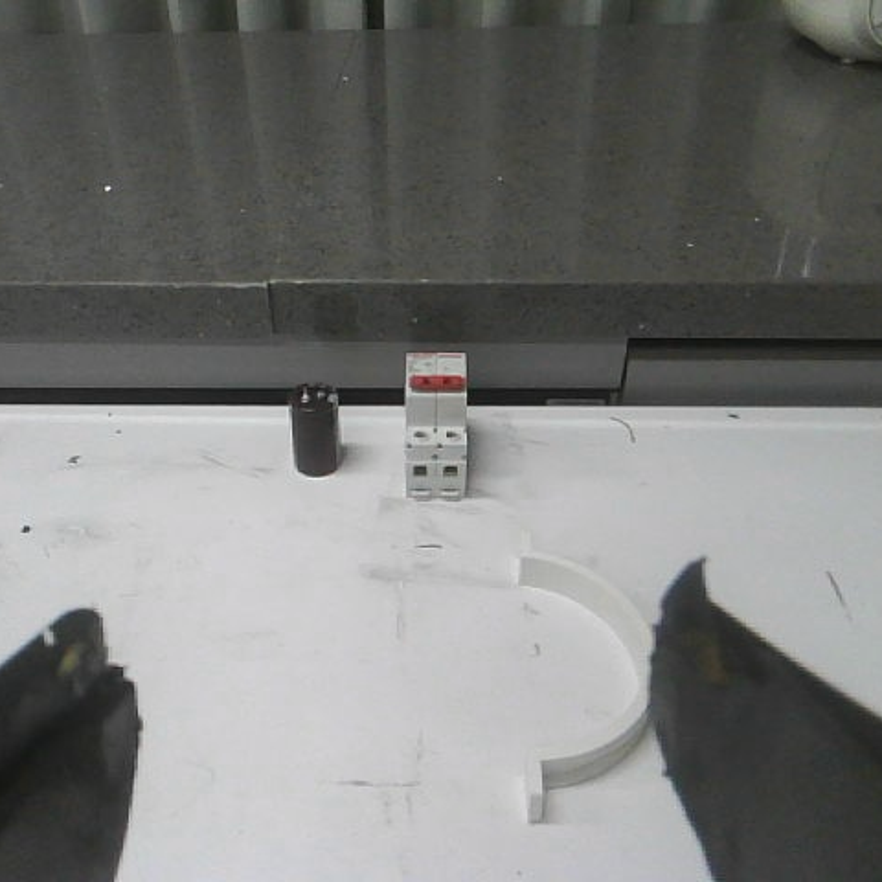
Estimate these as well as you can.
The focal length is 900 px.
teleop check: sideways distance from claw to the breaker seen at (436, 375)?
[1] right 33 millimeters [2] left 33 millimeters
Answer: 1
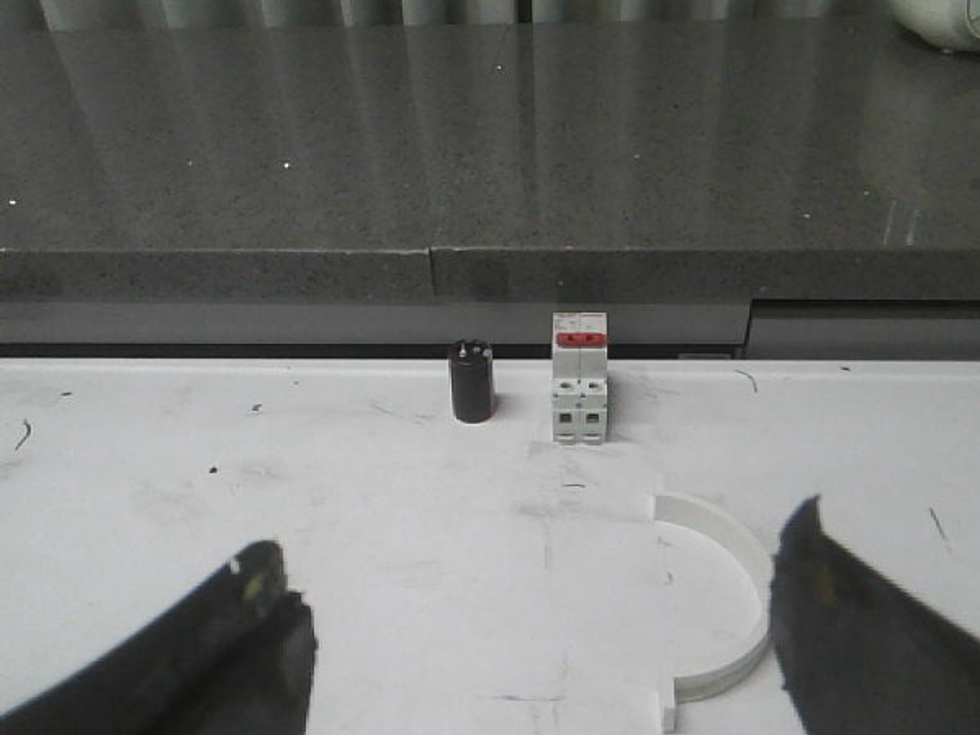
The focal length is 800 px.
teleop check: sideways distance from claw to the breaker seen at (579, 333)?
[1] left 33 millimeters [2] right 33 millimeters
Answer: 2
